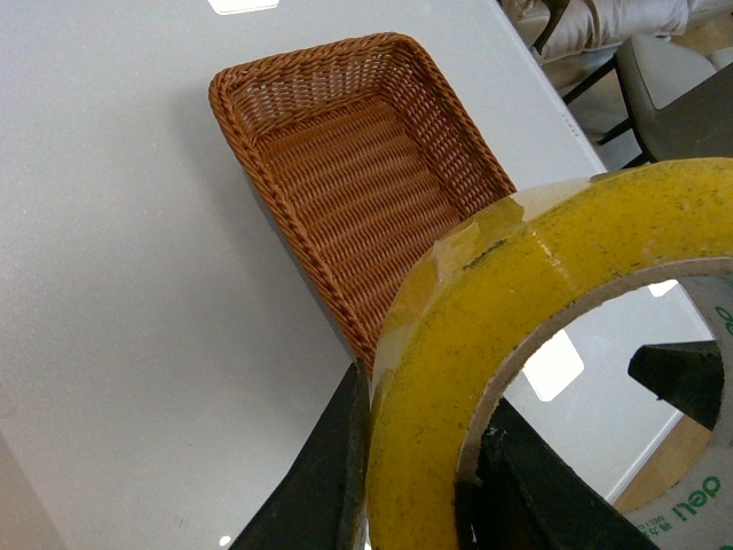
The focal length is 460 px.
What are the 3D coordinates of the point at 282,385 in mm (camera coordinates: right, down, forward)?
(-69, 86, 379)

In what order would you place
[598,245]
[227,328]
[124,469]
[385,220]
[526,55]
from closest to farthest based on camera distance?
1. [598,245]
2. [124,469]
3. [227,328]
4. [385,220]
5. [526,55]

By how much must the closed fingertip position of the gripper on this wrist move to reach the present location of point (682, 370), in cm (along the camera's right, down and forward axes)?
(10.2, 1.0, 5.7)

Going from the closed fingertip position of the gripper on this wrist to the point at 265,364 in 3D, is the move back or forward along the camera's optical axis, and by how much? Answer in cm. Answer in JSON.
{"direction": "forward", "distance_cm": 27.8}

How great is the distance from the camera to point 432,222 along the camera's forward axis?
18.88 inches

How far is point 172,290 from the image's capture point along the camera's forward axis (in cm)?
37.4

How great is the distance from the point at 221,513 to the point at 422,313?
32.6cm

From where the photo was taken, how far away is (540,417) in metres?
0.461

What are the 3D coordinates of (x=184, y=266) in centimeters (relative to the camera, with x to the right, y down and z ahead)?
(-15.2, -1.3, 38.4)

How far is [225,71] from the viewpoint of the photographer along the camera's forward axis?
0.380 meters

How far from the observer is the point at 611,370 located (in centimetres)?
51.9

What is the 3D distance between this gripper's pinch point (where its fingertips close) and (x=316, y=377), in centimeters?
30.0

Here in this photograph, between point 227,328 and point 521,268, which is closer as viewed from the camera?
point 521,268

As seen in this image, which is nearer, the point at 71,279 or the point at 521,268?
the point at 521,268

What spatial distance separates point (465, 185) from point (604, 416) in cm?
29.2

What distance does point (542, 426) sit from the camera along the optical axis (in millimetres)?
459

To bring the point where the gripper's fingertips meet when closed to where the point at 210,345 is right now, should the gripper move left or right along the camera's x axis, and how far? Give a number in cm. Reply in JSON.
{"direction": "left", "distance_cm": 13.5}

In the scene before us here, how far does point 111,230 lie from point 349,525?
376mm

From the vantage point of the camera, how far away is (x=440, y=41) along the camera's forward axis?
2.014 feet

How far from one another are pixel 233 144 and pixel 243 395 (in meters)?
0.199

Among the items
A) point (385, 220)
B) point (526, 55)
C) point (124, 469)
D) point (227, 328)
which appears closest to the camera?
point (124, 469)

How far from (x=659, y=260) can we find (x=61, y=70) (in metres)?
0.496

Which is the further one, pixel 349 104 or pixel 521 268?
pixel 349 104

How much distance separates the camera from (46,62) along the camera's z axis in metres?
0.401

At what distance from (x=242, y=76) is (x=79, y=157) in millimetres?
154

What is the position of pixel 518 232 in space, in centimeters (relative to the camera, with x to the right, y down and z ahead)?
(2.3, -0.7, 6.9)

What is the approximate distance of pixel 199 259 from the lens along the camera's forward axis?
390 millimetres
